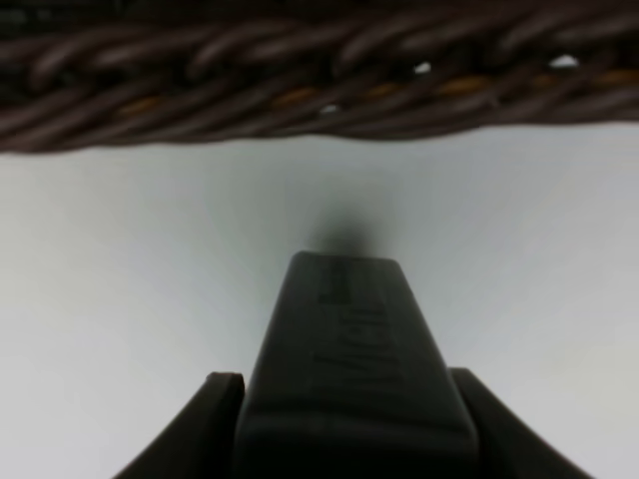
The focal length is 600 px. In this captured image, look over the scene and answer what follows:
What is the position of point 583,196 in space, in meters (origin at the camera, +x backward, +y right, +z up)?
(-0.174, 0.074, 0.013)

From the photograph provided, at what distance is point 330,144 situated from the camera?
0.546 feet

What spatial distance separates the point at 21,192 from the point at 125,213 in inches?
1.09

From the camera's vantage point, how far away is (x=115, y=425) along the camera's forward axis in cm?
18.3

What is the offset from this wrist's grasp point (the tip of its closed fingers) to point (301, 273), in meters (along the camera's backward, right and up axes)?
(-0.016, -0.009, 0.023)

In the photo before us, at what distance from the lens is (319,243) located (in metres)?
0.17

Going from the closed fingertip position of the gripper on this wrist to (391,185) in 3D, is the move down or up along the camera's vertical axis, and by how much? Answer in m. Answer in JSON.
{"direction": "up", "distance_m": 0.046}

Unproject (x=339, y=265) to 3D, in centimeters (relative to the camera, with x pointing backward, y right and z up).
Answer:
(-14.9, 0.4, -0.6)

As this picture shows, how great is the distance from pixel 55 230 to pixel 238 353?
6.2 centimetres

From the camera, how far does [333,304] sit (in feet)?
0.39

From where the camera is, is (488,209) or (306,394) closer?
(306,394)

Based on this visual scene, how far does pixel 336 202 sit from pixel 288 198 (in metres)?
0.01

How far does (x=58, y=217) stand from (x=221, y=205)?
44 mm

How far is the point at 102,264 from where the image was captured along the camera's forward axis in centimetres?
17.1

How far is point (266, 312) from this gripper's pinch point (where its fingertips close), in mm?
58

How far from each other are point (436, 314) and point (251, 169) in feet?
0.23

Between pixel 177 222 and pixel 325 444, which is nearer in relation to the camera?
pixel 325 444

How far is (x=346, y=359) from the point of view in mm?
93

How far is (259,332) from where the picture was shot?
0.18 m

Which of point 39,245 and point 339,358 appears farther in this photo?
point 39,245

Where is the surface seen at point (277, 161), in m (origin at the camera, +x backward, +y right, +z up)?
(-0.167, -0.013, 0.022)

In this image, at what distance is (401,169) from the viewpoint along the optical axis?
16.9 cm

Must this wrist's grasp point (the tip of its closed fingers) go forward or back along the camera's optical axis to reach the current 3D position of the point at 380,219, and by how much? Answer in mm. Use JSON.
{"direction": "forward", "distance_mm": 49}

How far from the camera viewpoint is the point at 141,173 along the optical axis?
166 mm

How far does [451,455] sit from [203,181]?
0.11 meters
